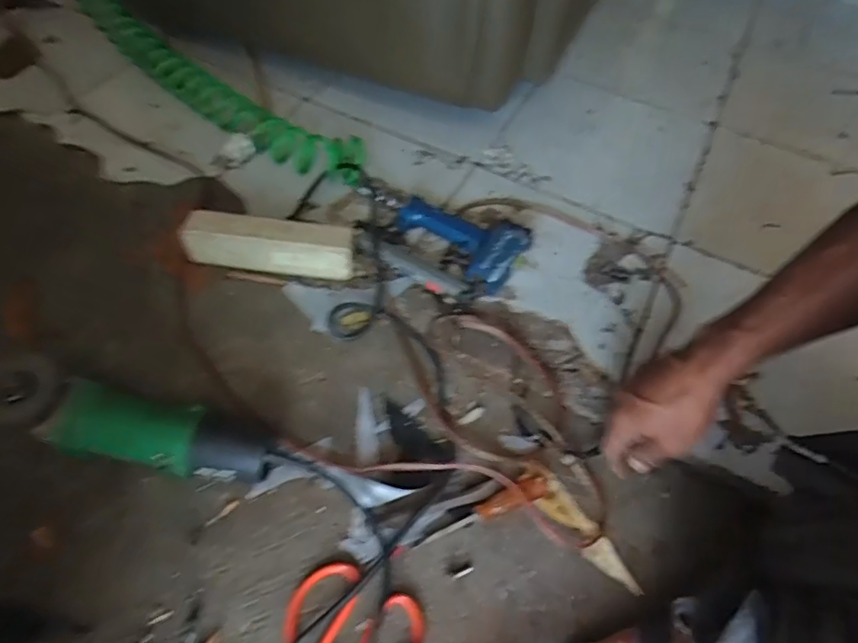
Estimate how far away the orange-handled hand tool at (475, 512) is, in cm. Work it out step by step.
Opposite edges: (406, 541), (547, 485)
Real span parallel to the image plane ≈ 14.6 cm
Apparent span = sqrt((547 - 406)^2 + (541 - 485)^2) = 152 px
Focal length ≈ 550 px
Depth = focal length * real span / apparent span = 550 * 14.6 / 152 = 52.8 cm
